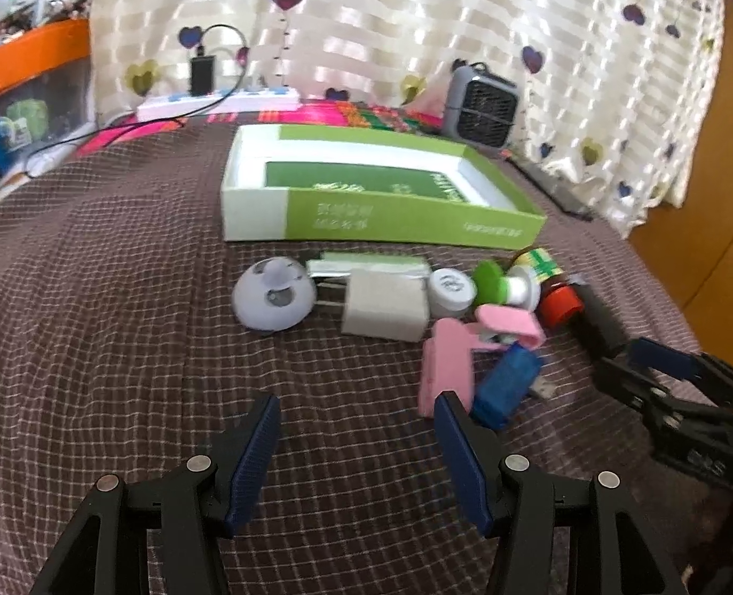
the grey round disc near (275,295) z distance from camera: 0.146 m
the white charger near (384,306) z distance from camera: 0.154 m
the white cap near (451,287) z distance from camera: 0.175 m
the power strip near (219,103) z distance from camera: 0.388 m
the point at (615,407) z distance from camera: 0.158 m
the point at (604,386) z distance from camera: 0.144 m
